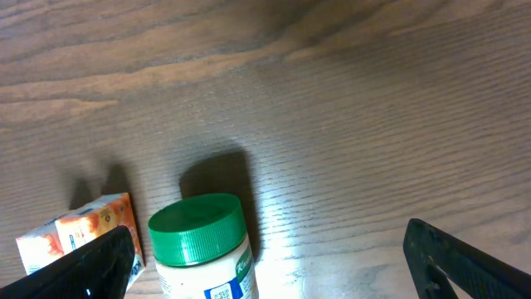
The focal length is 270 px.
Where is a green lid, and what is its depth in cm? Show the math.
Pixel: (197, 229)
Endpoints: (151, 240), (243, 220)
Span in pixels = √((243 − 151)² + (240 − 220)²) = 94 px
Physical span ≈ 5.9 cm
Depth = focal length × physical span ÷ span in pixels = 270 × 5.9 ÷ 94 = 16.9 cm
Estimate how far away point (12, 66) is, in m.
0.216
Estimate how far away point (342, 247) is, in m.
0.224
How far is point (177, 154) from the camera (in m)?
0.219
